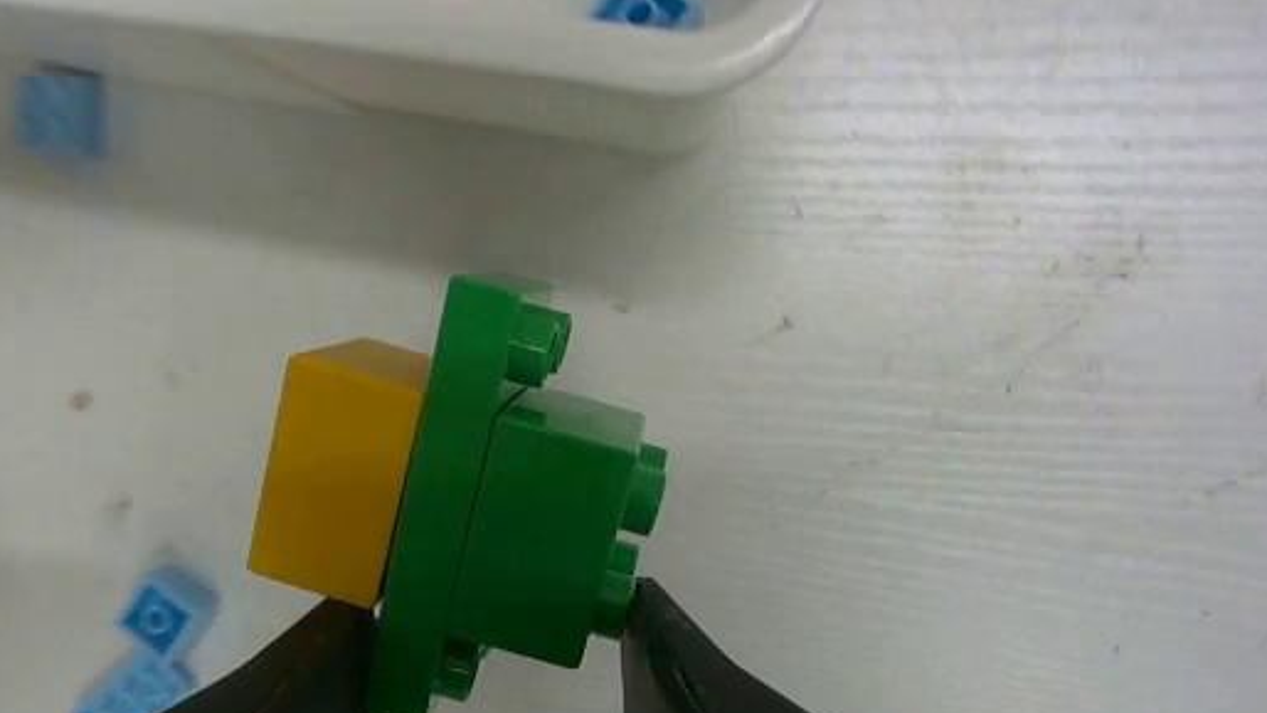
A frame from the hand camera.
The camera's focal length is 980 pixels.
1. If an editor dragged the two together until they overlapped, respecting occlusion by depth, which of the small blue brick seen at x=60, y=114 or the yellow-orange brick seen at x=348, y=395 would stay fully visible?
the yellow-orange brick
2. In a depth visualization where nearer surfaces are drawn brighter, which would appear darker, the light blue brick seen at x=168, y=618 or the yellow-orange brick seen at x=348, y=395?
the light blue brick
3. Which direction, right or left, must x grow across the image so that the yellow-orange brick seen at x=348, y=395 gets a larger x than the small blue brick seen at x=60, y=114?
right
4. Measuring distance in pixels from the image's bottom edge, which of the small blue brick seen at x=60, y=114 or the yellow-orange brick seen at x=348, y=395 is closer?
the yellow-orange brick
